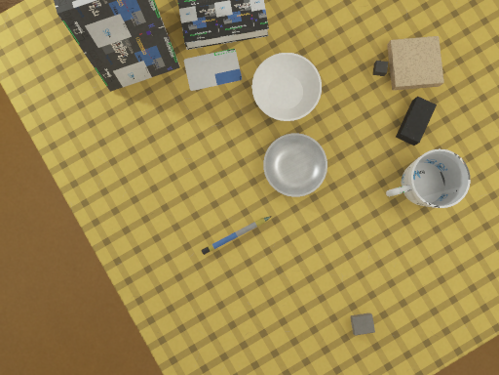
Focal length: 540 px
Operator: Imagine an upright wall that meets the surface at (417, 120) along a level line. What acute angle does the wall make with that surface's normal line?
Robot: Approximately 0°.
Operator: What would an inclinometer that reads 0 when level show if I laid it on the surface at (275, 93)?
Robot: Approximately 0°.
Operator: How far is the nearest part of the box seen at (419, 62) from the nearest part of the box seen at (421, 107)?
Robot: Approximately 1.9 cm.
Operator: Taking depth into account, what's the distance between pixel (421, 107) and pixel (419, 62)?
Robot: Approximately 7.6 cm.
